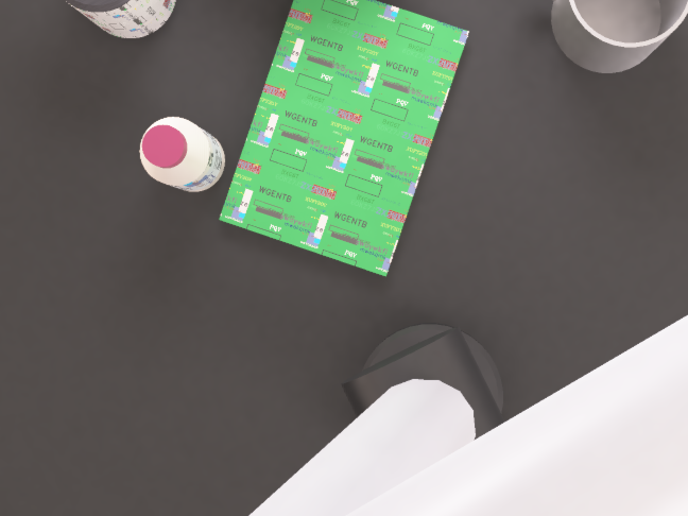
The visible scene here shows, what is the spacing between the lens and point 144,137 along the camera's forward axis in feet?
2.93

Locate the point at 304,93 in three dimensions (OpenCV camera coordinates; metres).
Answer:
(-0.031, -0.129, 0.994)

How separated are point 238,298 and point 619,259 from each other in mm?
304

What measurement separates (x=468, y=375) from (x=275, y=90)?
12.47 inches

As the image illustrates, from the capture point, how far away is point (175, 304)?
101.2 centimetres

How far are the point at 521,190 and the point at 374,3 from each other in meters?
0.19

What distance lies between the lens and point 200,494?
1008 millimetres

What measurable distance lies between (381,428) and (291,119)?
0.42 meters

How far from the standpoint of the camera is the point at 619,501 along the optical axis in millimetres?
367

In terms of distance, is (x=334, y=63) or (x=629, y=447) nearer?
(x=629, y=447)

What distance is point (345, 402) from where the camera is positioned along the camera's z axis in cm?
100.2

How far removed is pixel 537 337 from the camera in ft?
3.26

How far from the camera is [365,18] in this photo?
3.252ft

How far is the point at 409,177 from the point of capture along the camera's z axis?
3.239 feet

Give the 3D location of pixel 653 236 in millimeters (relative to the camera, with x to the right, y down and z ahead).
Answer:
(244, -17, 987)
